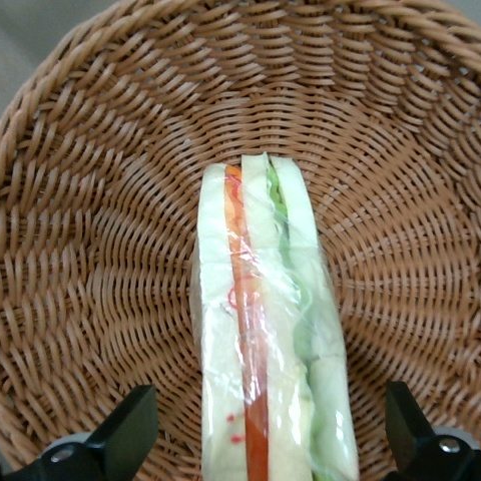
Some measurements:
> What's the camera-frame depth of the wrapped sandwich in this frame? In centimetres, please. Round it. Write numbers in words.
Twelve centimetres.
